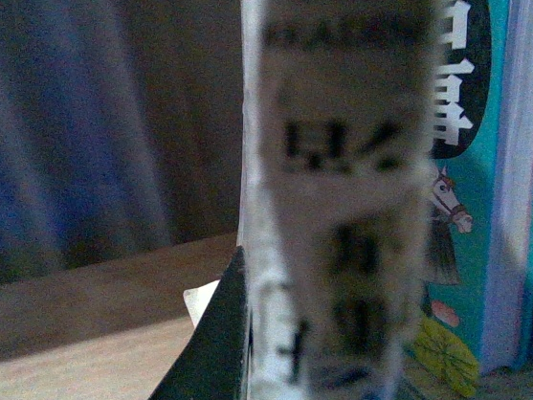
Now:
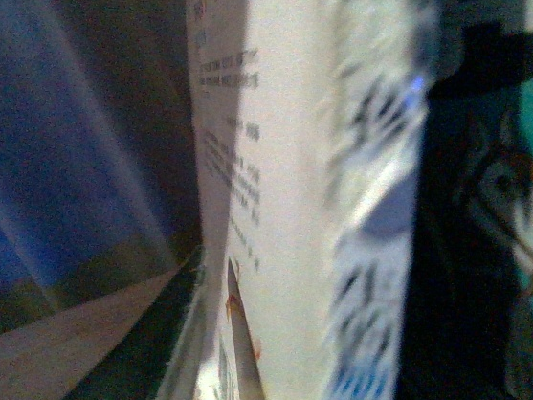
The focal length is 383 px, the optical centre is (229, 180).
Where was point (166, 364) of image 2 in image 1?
on the gripper
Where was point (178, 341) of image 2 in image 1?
on the gripper
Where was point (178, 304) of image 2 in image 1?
on the gripper
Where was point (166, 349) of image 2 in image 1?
on the gripper
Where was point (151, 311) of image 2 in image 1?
on the gripper
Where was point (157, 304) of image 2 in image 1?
on the gripper
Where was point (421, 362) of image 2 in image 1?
on the gripper
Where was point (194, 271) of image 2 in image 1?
on the gripper
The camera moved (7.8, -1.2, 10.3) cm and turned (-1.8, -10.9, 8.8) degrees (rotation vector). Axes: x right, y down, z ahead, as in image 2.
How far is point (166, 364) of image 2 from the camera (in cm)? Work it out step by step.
Match in image 1: it moves with the camera, so can't triangulate
Depth ≈ 6.3 cm
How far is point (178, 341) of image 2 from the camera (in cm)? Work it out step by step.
Match in image 1: it moves with the camera, so can't triangulate
Depth ≈ 6.8 cm
